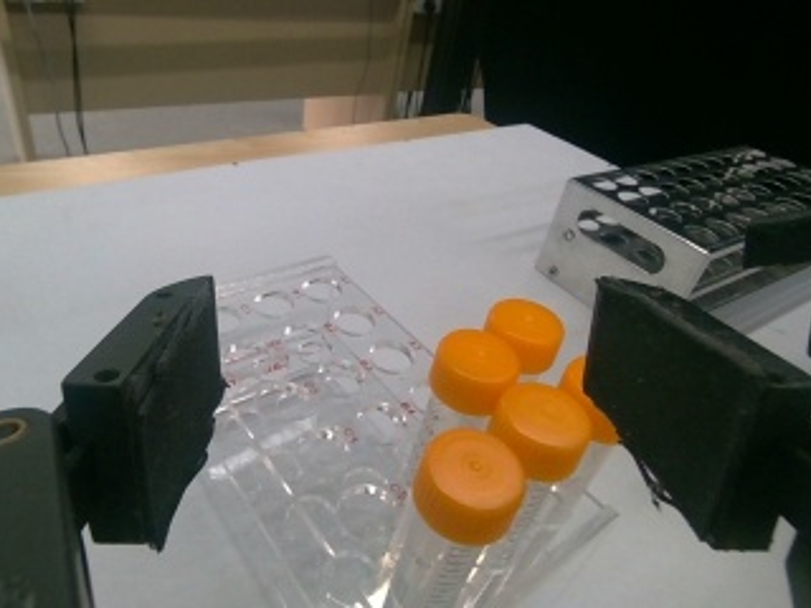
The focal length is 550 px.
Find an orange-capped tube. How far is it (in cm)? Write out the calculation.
Pixel: (528, 325)
Endpoints: (504, 300), (553, 362)
Size in the image = √((553 − 504)² + (362 − 300)²) = 79 px
Real size ≈ 2.1 cm
Distance = focal length × real size / size in the image = 550 × 2.1 / 79 = 14.6 cm
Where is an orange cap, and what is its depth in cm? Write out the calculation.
Pixel: (467, 492)
Endpoints: (448, 539), (488, 438)
Size in the image = √((488 − 448)² + (539 − 438)²) = 109 px
Real size ≈ 2.1 cm
Distance = focal length × real size / size in the image = 550 × 2.1 / 109 = 10.6 cm
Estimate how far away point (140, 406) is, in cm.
6.8
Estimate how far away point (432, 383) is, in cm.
13.8
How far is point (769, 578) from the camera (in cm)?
22.9
